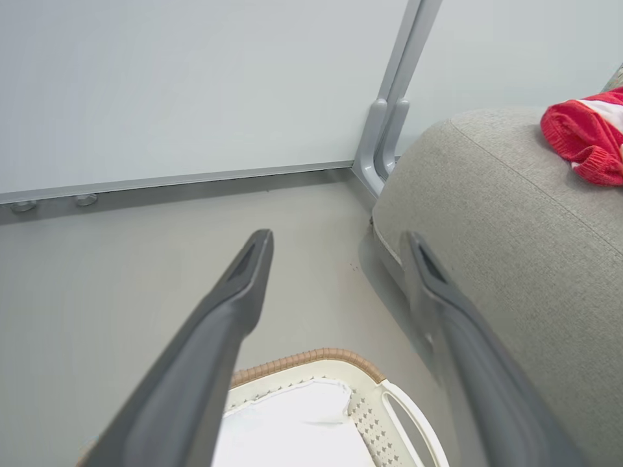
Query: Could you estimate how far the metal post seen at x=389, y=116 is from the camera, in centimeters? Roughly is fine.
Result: Around 72 centimeters.
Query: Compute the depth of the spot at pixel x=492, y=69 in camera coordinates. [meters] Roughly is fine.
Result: Roughly 0.74 meters.
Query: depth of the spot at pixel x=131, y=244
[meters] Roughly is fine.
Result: Its depth is about 0.56 meters.
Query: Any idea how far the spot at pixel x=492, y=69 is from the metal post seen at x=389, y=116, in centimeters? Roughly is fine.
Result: They're about 30 centimeters apart.
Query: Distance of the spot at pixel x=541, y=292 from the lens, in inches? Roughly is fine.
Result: Around 13 inches.
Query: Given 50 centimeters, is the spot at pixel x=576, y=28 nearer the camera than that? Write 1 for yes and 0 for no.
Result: 0
